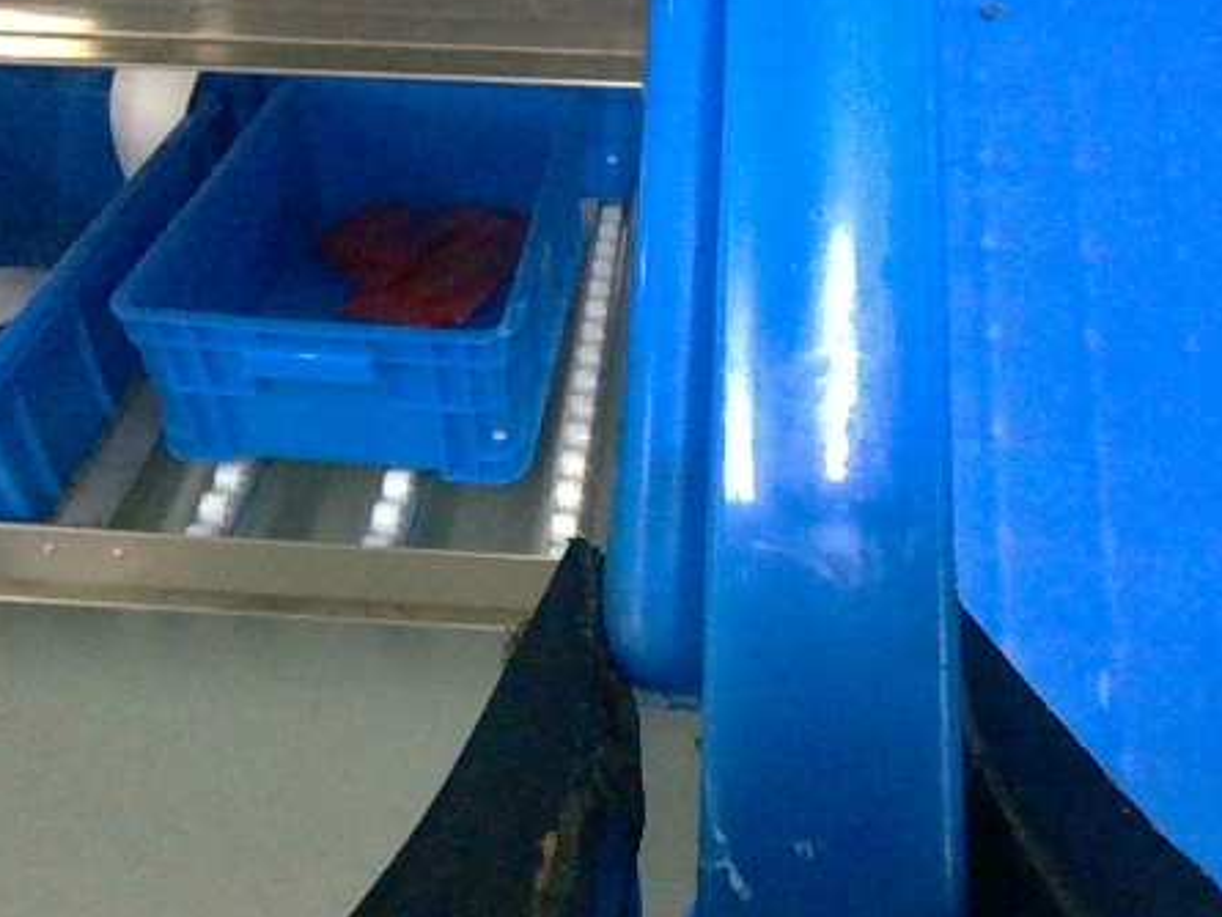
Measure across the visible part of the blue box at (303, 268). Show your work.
True size ≈ 32.3 cm
Endpoints: (150, 255), (569, 291)
Apparent size = √((569 − 150)² + (291 − 255)²) = 421 px
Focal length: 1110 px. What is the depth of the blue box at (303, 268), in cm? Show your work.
Distance from the camera = focal length × true size ÷ apparent size = 1110 × 32.3 ÷ 421 = 85.2 cm
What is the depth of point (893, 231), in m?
0.08
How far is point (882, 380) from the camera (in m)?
0.07
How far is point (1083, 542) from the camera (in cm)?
22.4
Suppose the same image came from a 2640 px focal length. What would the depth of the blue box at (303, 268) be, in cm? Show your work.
Distance from the camera = focal length × true size ÷ apparent size = 2640 × 32.3 ÷ 421 = 202.5 cm
